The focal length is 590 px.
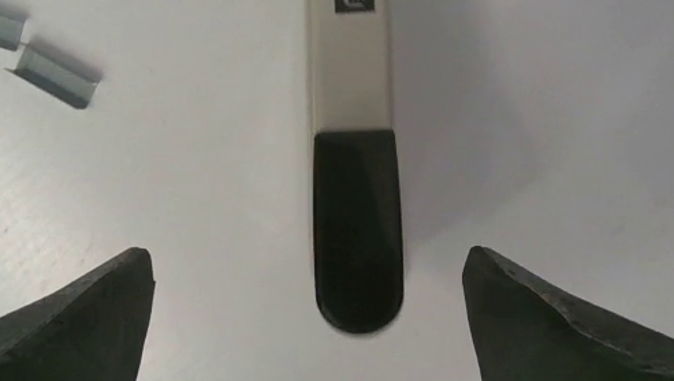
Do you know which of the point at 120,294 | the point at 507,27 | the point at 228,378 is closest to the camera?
the point at 120,294

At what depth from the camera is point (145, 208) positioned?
0.245m

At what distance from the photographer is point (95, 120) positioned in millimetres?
241

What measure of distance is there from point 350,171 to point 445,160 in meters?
0.070

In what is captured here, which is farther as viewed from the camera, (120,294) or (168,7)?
(168,7)

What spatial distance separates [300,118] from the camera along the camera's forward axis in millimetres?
239

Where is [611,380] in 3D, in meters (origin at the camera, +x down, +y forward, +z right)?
(0.025, 0.079, 0.036)

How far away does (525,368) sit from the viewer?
4.31 inches

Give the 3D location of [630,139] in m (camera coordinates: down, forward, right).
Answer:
(-0.020, 0.237, 0.116)

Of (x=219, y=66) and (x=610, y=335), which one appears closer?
(x=610, y=335)

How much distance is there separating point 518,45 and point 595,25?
1.19 inches

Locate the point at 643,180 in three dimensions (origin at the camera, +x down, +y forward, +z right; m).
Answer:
(-0.004, 0.239, 0.122)

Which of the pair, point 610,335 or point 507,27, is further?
point 507,27

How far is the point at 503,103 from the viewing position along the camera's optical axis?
236mm

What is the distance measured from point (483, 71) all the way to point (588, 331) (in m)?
0.159

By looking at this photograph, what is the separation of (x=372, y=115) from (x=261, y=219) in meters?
0.081

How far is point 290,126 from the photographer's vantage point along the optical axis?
239 mm

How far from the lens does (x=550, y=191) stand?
9.46 inches

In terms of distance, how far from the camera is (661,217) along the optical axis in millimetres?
241

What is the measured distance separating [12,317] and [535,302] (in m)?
0.090

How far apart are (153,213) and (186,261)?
0.080 feet

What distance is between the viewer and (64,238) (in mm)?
247

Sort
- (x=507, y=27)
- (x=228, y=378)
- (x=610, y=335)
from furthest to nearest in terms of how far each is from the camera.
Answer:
1. (x=228, y=378)
2. (x=507, y=27)
3. (x=610, y=335)
